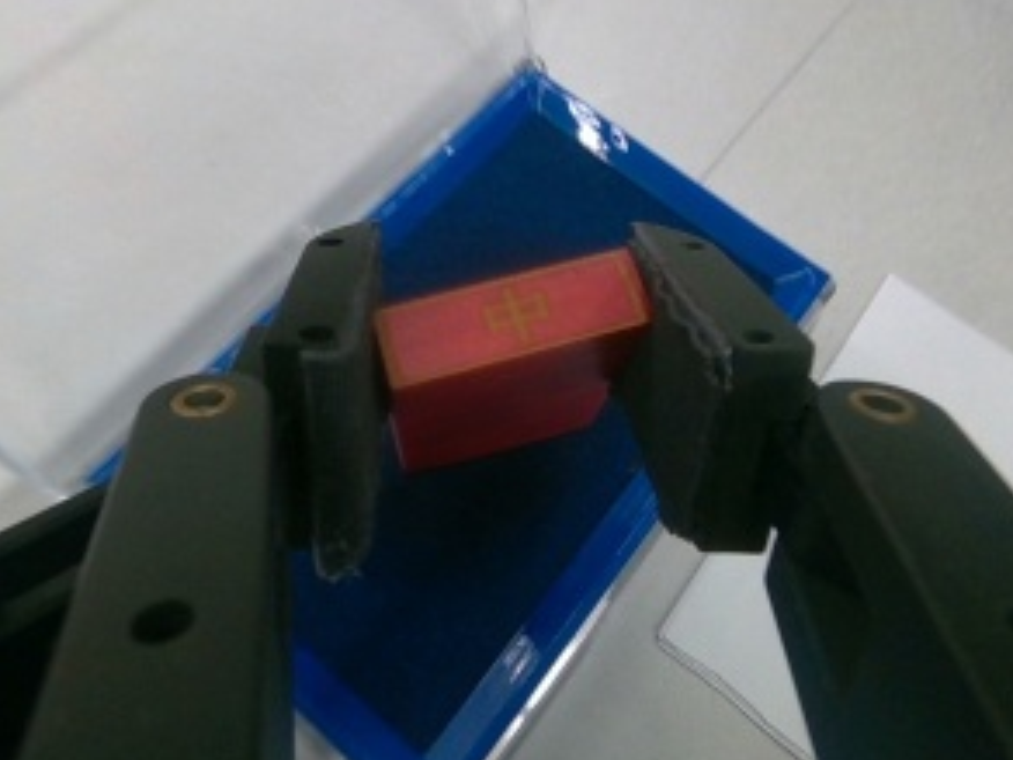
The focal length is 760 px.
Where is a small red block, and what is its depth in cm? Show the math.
Location: (504, 348)
Edge pixels: (391, 392), (646, 325)
Size in pixels = √((646 − 391)² + (392 − 325)²) = 264 px
Actual size ≈ 3.5 cm
Distance = focal length × actual size / size in pixels = 760 × 3.5 / 264 = 10.1 cm
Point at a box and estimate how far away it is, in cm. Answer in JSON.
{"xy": [497, 581], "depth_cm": 13.4}
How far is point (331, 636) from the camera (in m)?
0.129
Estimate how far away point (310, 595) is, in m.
0.132
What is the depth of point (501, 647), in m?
0.130
